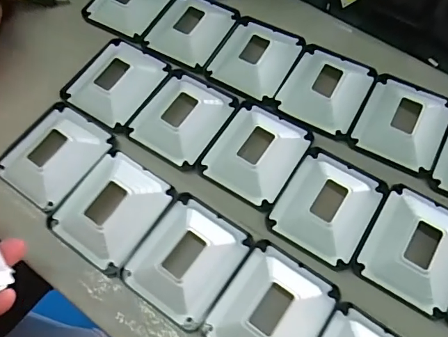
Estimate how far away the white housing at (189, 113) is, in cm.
34.9
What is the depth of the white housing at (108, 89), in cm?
36.5
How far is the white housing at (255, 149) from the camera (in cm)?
33.3
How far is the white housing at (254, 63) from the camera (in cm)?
37.8
